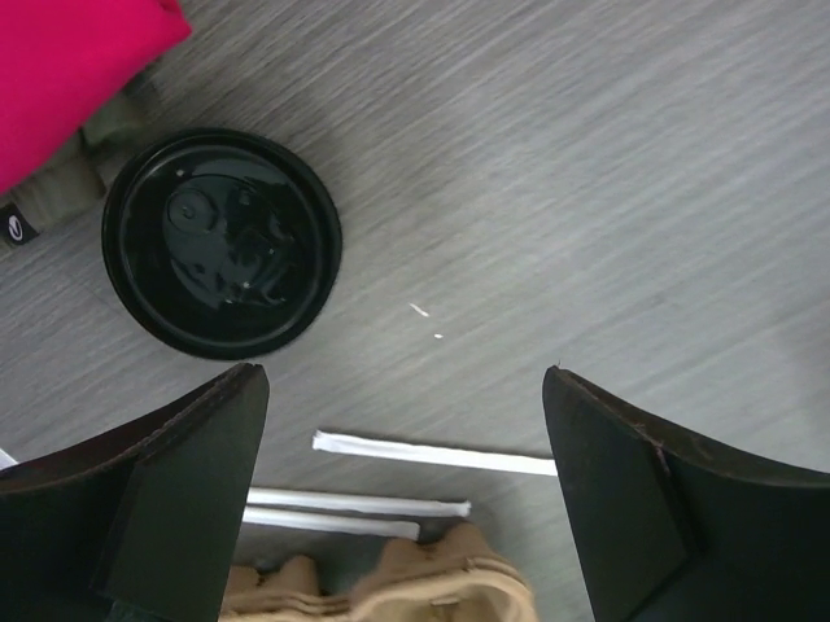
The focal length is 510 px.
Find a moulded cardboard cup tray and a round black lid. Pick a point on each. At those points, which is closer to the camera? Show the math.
Moulded cardboard cup tray: pixel (389, 590), depth ≈ 26.4 cm
Round black lid: pixel (223, 241), depth ≈ 20.9 cm
Depths: 20.9 < 26.4
Answer: round black lid
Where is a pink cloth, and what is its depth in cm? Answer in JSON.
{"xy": [78, 65], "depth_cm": 15.4}
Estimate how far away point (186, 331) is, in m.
0.213
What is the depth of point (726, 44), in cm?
20.7
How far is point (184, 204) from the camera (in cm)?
20.1
